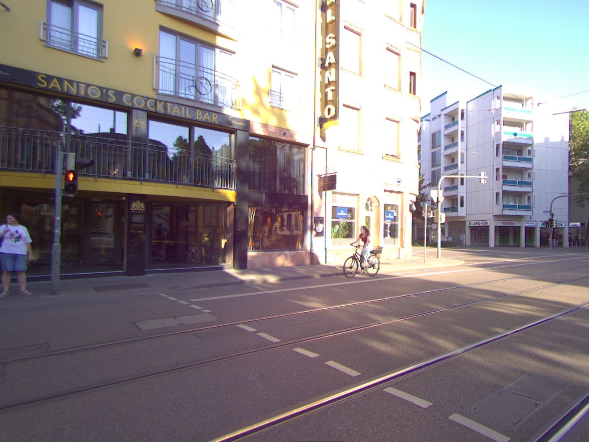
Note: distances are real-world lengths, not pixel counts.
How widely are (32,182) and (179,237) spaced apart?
6379mm

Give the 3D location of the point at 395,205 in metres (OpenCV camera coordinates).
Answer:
(5.56, -0.82, 19.53)

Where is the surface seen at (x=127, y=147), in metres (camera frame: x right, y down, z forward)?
(-5.03, -2.13, 11.38)

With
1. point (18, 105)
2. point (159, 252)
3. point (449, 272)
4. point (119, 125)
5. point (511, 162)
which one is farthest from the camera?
point (511, 162)

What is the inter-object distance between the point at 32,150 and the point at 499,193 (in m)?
43.5

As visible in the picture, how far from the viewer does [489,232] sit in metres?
42.1

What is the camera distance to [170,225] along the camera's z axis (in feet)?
63.3

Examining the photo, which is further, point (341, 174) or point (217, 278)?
point (341, 174)

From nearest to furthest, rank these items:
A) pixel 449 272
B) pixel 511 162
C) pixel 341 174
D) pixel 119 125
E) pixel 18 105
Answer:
pixel 18 105 < pixel 119 125 < pixel 449 272 < pixel 341 174 < pixel 511 162

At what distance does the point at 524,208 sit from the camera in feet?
136

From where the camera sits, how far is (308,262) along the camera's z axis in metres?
15.3

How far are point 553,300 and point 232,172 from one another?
10.4 metres

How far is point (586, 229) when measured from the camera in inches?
2136

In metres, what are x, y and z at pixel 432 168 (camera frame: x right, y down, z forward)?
(20.90, -7.62, 53.62)

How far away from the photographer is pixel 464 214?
46.3 metres

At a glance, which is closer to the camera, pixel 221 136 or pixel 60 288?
pixel 60 288

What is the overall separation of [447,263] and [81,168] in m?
14.5

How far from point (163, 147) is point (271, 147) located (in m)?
4.25

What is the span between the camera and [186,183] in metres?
11.9

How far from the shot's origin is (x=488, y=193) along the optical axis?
4210cm

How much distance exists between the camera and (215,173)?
13.4 meters

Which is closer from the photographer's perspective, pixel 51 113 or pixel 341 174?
pixel 51 113

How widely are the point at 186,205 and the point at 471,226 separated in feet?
145
